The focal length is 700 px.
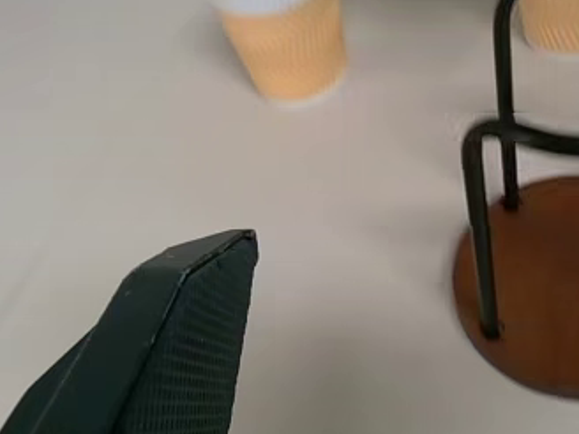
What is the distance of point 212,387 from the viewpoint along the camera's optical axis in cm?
8.5

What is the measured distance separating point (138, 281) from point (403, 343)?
0.210 m

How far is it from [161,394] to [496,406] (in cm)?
20.7

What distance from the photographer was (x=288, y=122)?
0.383 m

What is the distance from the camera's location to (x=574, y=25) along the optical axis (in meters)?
0.340

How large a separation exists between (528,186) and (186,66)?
231 millimetres

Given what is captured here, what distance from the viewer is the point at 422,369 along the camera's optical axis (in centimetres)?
26.7

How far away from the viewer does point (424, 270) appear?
0.967 feet

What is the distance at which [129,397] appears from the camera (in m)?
0.065

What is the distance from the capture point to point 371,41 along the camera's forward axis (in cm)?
40.4

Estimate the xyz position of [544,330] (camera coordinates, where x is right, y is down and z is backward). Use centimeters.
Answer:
(9.6, 4.3, -25.4)

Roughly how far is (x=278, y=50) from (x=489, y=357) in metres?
0.195

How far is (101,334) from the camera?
0.072 m

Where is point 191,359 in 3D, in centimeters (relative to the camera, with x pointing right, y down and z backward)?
(-1.0, 1.5, -7.8)

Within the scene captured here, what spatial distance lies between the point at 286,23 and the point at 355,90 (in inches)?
2.24

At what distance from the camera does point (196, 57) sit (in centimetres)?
44.0

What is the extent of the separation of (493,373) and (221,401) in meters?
0.195

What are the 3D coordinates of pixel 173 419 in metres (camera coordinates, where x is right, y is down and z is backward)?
(-0.011, 0.021, -0.073)
